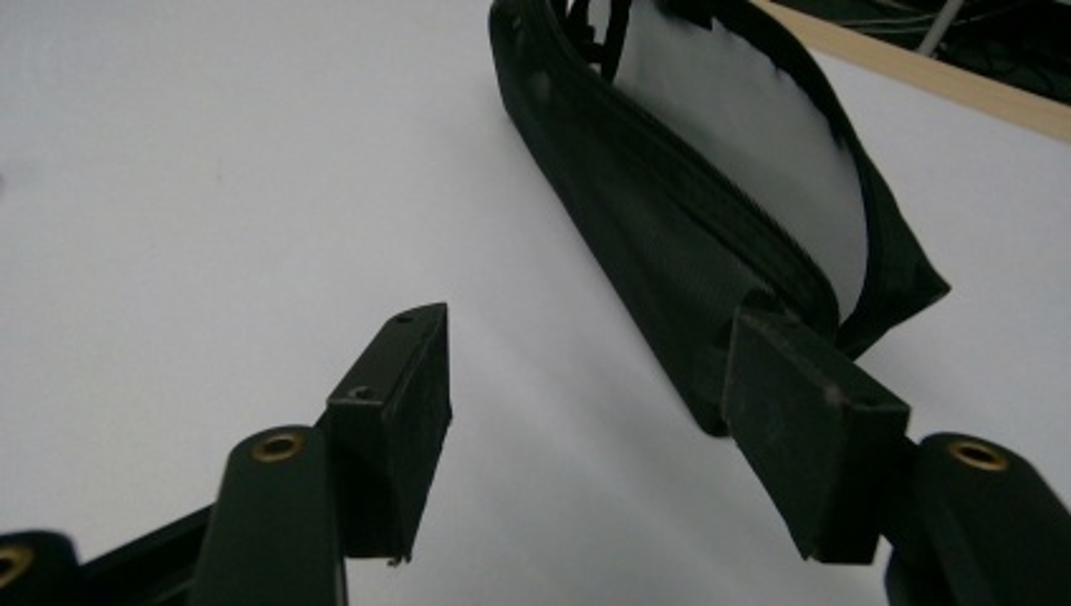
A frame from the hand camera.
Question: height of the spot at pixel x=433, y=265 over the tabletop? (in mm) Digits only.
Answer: 0

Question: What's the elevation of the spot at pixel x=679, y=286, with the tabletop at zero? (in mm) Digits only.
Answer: 35

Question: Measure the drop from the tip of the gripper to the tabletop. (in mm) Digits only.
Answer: 76

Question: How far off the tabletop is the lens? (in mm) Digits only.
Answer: 169

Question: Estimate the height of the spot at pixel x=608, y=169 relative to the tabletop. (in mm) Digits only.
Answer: 45

